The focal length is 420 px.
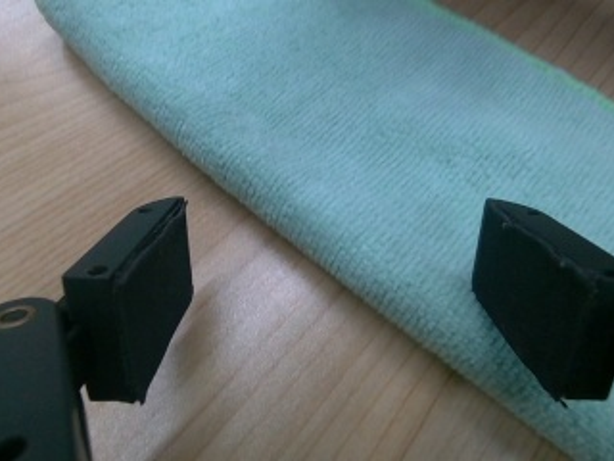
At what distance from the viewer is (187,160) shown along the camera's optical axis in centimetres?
13.9

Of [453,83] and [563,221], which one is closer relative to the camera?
[563,221]

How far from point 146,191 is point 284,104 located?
2.08 inches

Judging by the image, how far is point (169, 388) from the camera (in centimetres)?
10.6

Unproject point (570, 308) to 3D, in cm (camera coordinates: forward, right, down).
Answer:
(7.2, 4.6, 1.3)

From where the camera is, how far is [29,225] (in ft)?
0.408

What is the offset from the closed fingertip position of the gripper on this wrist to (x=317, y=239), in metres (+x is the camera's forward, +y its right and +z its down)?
(0.010, -0.007, -0.004)

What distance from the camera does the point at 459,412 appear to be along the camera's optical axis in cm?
10.8

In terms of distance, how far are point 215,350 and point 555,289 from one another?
0.081 m

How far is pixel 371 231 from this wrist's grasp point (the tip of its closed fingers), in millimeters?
15

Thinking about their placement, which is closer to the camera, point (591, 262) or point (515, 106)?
point (591, 262)

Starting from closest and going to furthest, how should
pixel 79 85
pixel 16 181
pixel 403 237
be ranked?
pixel 403 237 < pixel 16 181 < pixel 79 85

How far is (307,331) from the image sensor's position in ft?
0.378

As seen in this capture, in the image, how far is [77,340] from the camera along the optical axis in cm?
6.7

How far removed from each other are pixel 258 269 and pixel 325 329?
26 mm

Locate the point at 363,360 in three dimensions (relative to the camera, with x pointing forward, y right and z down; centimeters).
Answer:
(11.2, 1.5, 3.5)

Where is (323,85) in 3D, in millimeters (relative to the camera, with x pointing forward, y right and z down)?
(146, 6, -51)

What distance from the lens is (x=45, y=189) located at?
0.130 m

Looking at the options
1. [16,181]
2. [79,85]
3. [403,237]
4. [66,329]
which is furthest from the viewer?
[79,85]

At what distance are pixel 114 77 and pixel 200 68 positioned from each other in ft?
0.104

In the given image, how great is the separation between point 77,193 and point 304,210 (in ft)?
0.237

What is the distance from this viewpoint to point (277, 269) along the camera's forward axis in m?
0.123

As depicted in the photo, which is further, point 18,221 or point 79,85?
point 79,85

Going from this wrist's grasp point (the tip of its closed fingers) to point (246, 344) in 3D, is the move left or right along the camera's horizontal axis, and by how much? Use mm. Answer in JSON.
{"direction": "left", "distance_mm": 27}

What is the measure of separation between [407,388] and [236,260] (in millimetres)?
60

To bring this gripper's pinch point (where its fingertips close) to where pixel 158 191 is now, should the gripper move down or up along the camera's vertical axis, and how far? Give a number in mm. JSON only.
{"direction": "up", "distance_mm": 19}

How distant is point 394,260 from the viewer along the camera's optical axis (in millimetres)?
119
